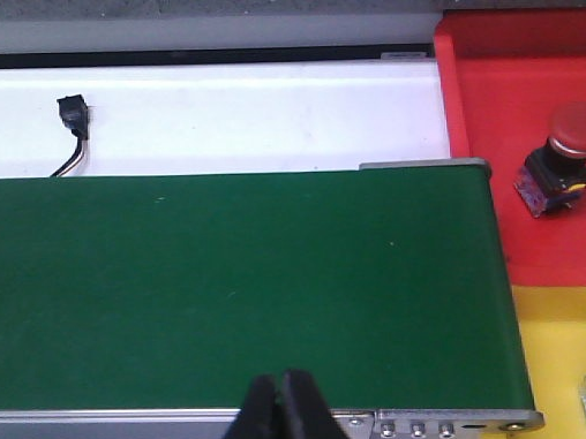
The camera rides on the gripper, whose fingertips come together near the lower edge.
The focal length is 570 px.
What's the distance from my viewpoint to the red button? Use mm. Leave out the unit. 341
In order to align with the red button, should the arm translate left or right? right
To aim straight at the red button, how far up or down in the end effector's frame should the gripper travel? Use mm. Leave out the unit. Count up as positive. 28
